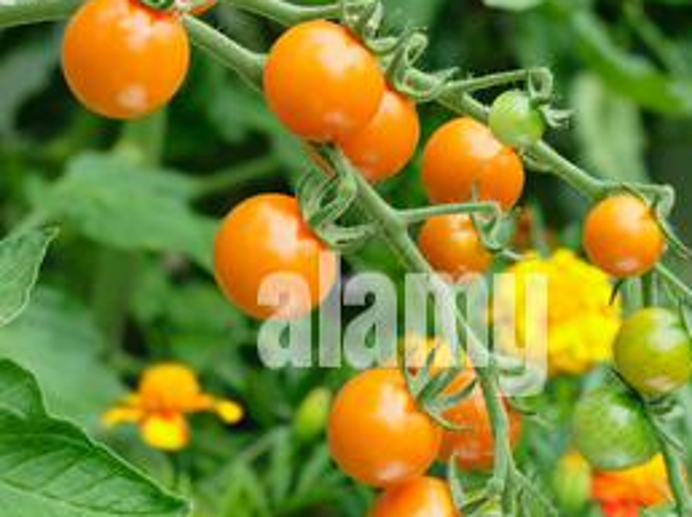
**How much larger is the depth of the yellow marigold flower near [170, 405] than that of the green unripe tomato near [653, 352]? Use cm. Digits only.**
29.5

**what's the real distance the yellow marigold flower near [170, 405] to the green unripe tomato near [653, 352]
Use cm. Digits only.**
32.2

**How far is the ripe orange cherry tomato near [124, 57] from me, looking through this camera? Use cm. Digits only.**
62.5

